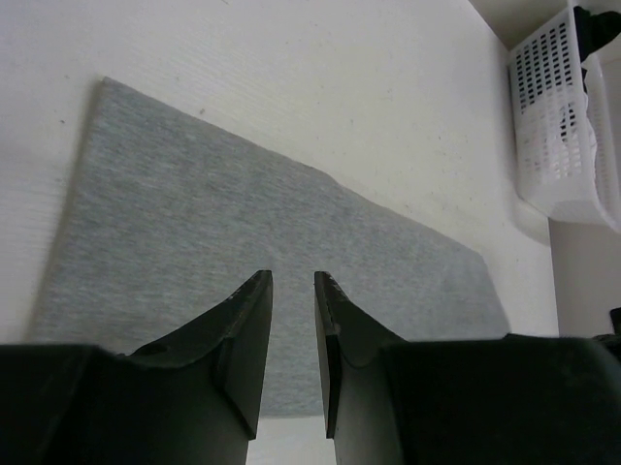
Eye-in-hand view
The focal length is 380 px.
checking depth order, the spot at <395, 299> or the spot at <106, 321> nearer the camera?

The spot at <106, 321>.

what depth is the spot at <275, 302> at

25.6 centimeters.

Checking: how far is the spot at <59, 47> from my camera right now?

18.6 centimeters.

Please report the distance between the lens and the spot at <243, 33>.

26.6 centimeters.

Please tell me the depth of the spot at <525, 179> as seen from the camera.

60.0 centimeters.

